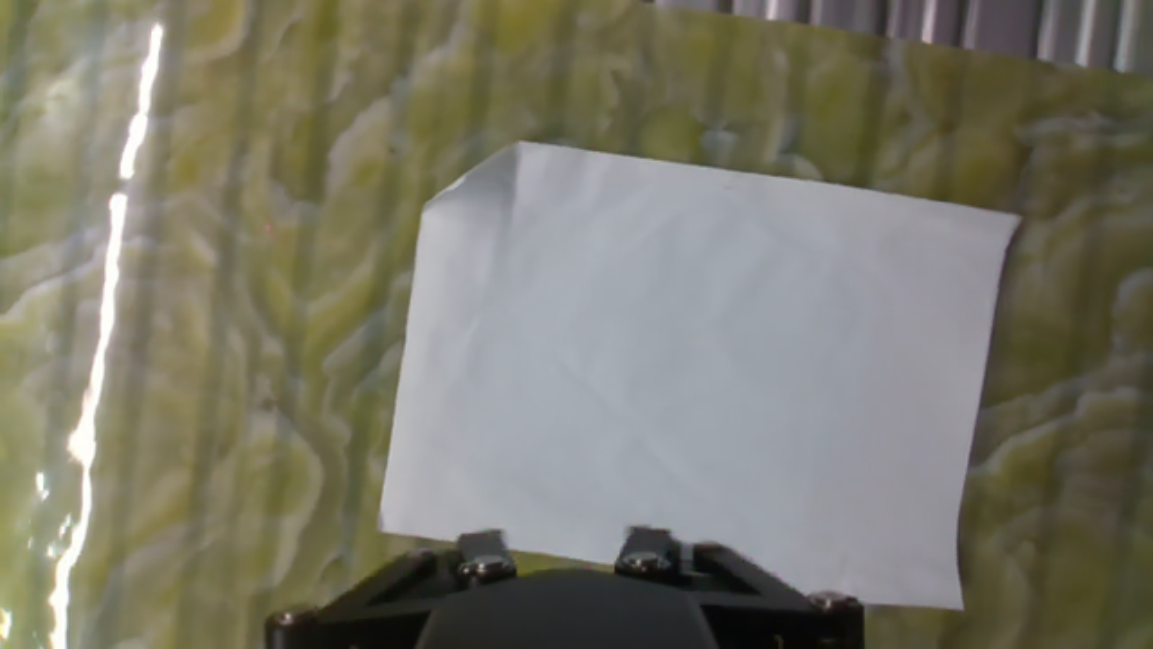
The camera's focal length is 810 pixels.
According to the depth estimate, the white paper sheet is forty-one centimetres from the camera.
